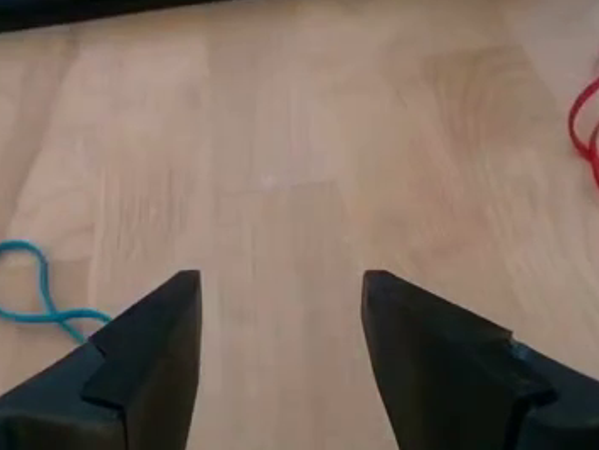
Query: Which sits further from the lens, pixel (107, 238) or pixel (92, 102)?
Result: Pixel (92, 102)
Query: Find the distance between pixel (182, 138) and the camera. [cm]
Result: 22.5 cm
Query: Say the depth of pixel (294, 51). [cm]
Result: 25.4 cm
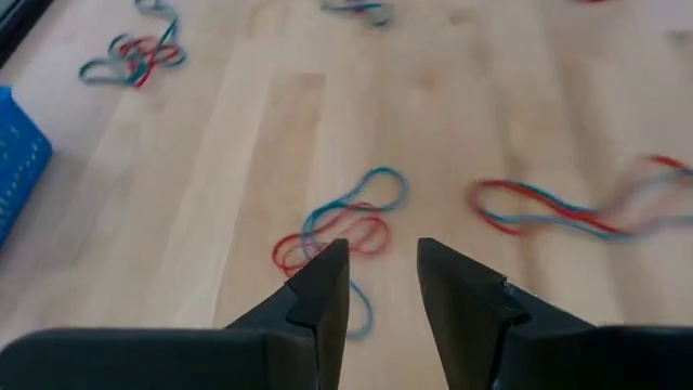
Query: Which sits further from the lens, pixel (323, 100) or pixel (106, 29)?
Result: Pixel (106, 29)
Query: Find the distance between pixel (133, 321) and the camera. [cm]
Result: 21.7 cm
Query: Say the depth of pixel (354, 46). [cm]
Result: 32.1 cm
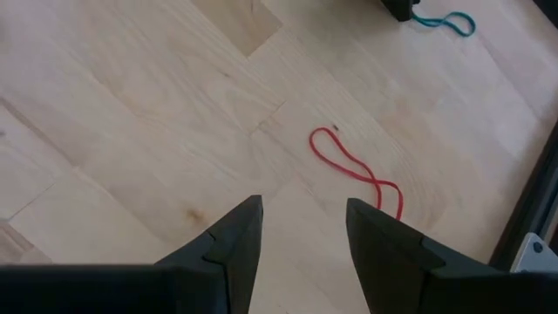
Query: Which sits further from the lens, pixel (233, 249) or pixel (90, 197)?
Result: Pixel (90, 197)
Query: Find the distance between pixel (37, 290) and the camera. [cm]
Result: 3.5 cm
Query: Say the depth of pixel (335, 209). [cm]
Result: 22.3 cm
